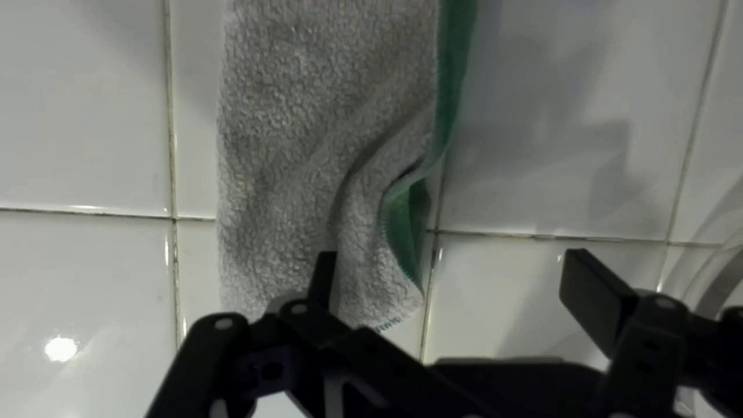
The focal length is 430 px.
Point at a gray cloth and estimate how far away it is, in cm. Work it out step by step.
Pixel: (328, 89)
Opposite edges: (219, 157), (417, 163)
Span in the image = √((417 - 219)² + (163 - 157)²) = 198 px
True span ≈ 7.9 cm
Depth = focal length · true span / span in the image = 430 · 7.9 / 198 = 17.2 cm
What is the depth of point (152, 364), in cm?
19.2
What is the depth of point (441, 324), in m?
0.200
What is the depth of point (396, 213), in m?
0.168
